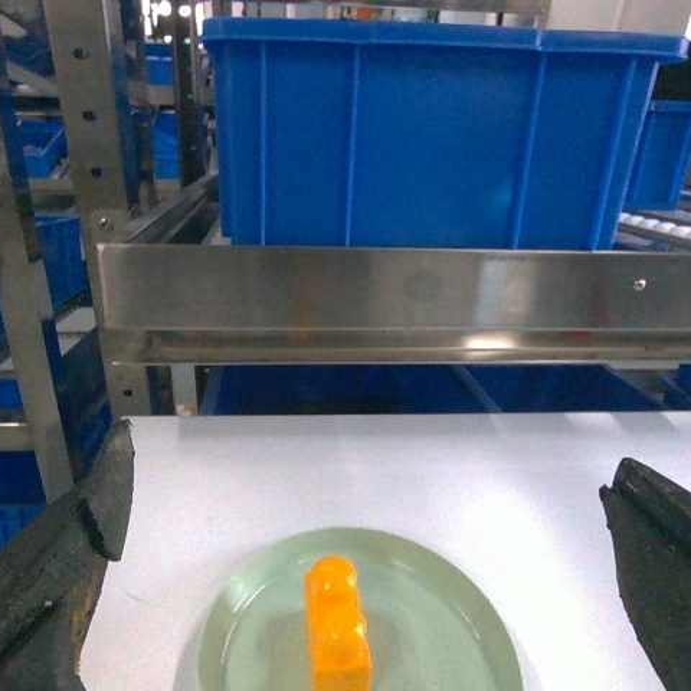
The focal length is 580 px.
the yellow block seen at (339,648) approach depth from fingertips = 10.7 cm
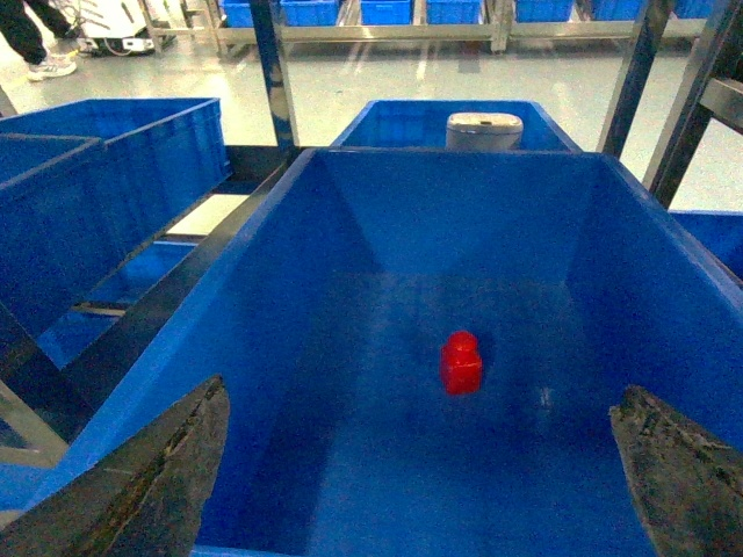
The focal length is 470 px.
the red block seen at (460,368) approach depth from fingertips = 25.9 cm
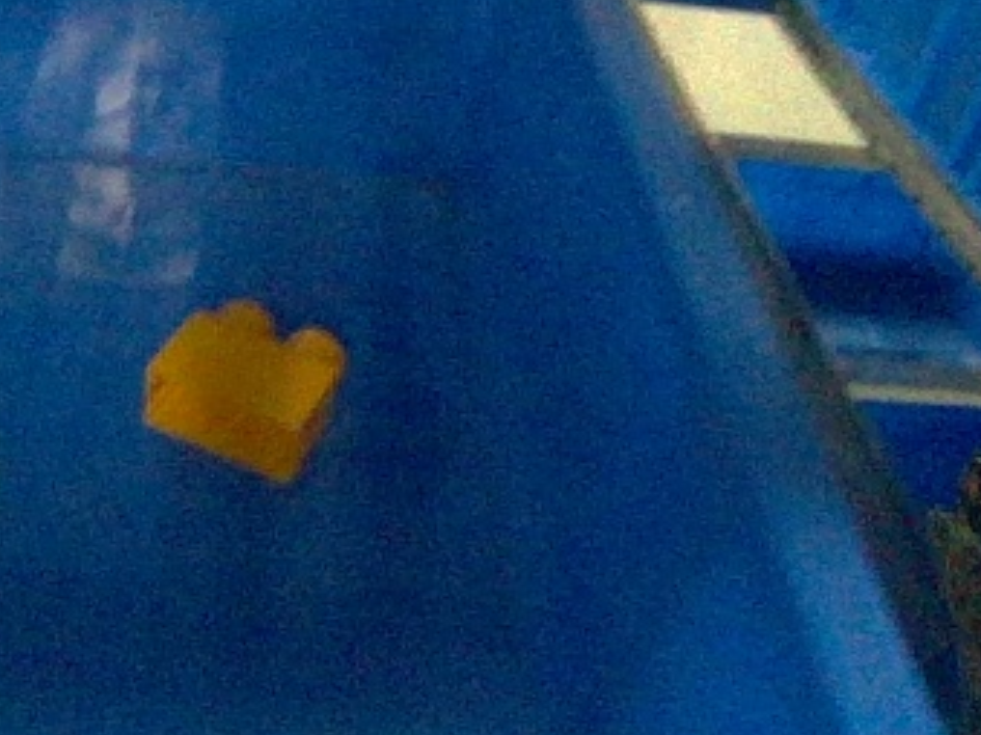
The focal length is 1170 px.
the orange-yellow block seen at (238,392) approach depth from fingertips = 26.8 cm
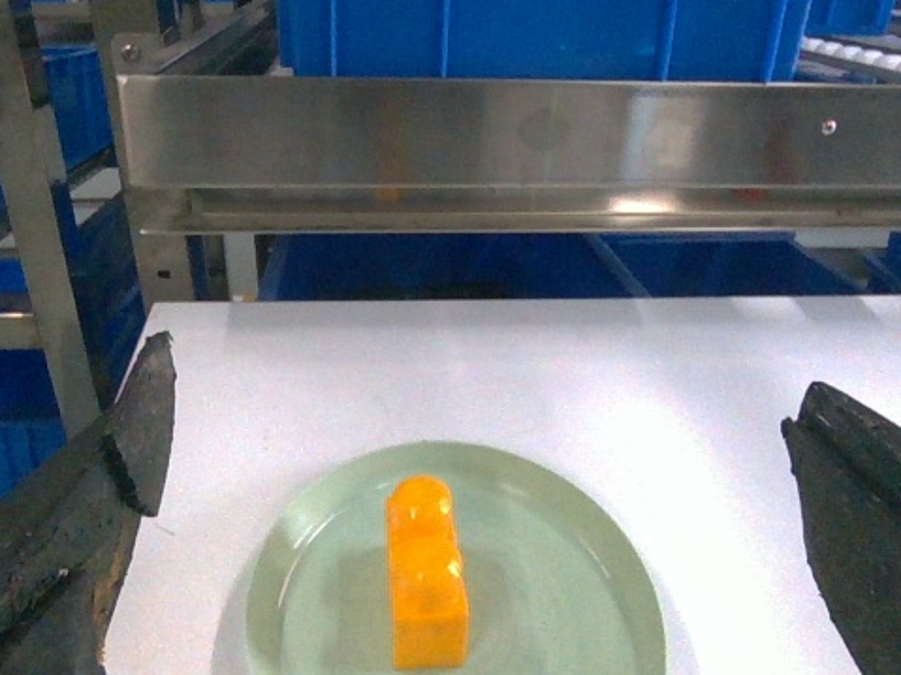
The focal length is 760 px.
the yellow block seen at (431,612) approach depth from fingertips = 11.4 cm
